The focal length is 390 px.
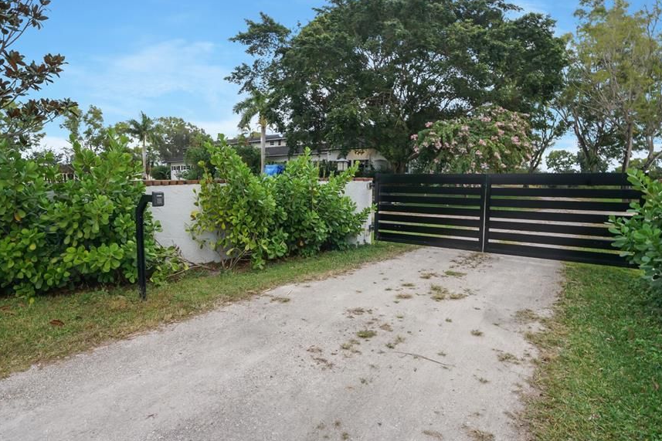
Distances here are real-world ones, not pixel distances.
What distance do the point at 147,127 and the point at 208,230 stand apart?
34.7 metres

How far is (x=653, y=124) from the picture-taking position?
19352mm

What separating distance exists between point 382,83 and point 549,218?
12.2 metres

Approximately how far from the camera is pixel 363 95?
55.4ft

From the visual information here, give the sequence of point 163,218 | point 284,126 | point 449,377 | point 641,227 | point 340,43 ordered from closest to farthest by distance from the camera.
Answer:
1. point 449,377
2. point 641,227
3. point 163,218
4. point 340,43
5. point 284,126

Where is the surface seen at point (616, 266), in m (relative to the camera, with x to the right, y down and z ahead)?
(3.92, 0.63, 5.44)

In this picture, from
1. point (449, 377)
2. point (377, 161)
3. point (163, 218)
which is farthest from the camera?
point (377, 161)

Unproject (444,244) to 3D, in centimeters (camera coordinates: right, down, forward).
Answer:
(196, 41, 676)

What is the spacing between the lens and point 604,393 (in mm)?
2250

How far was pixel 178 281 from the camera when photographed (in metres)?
4.49

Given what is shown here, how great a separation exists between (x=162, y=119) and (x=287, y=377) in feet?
161

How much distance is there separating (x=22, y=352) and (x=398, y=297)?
3.20 m

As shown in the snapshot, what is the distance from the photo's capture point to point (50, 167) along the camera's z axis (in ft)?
13.2

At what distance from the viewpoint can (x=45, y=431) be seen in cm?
182

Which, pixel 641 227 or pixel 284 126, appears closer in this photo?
pixel 641 227

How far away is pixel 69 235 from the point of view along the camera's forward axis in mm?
3729

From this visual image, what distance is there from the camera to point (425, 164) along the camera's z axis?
18.5 m

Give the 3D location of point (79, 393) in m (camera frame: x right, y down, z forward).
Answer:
(-1.42, 0.97, 2.15)

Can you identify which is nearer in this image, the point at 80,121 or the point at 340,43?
the point at 340,43

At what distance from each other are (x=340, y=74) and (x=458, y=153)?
21.9ft

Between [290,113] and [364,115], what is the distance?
505cm

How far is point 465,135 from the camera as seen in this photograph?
1359 cm

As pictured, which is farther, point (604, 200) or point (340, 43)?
point (340, 43)
